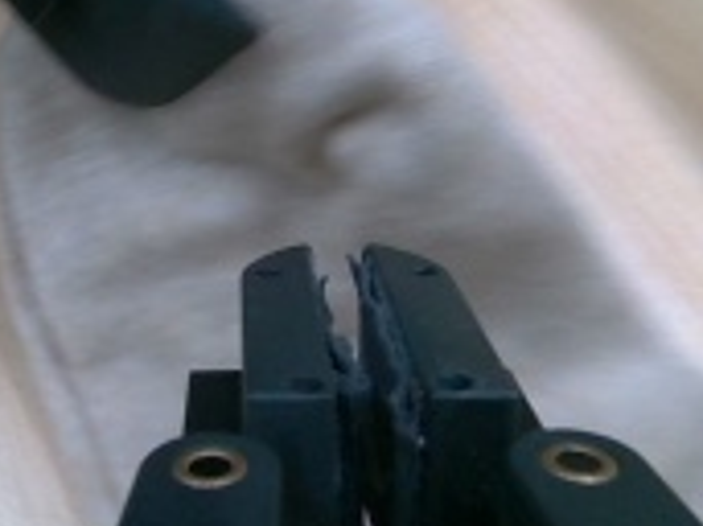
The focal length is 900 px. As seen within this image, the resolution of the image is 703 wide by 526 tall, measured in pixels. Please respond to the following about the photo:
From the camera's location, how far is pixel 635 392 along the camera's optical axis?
12.5 centimetres

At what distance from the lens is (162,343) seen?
12.2cm

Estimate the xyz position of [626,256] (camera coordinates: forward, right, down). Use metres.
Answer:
(0.155, 0.046, -0.001)

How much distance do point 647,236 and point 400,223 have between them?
5.9 centimetres

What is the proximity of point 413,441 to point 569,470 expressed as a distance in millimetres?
12

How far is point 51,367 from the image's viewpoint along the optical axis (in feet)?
0.422

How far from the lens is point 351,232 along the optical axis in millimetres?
119

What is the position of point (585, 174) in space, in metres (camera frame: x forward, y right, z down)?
(0.165, 0.041, -0.016)

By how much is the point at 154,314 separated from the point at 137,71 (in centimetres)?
4.0

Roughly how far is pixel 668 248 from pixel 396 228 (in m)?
0.061

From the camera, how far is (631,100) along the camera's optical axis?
0.575ft

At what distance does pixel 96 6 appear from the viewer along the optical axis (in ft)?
0.293

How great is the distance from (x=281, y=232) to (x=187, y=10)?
0.038 metres

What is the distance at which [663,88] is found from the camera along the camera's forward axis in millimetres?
178

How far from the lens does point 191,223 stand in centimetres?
12.0

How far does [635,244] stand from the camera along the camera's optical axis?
0.157 meters

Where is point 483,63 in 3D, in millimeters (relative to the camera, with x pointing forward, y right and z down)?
(179, 25, -39)
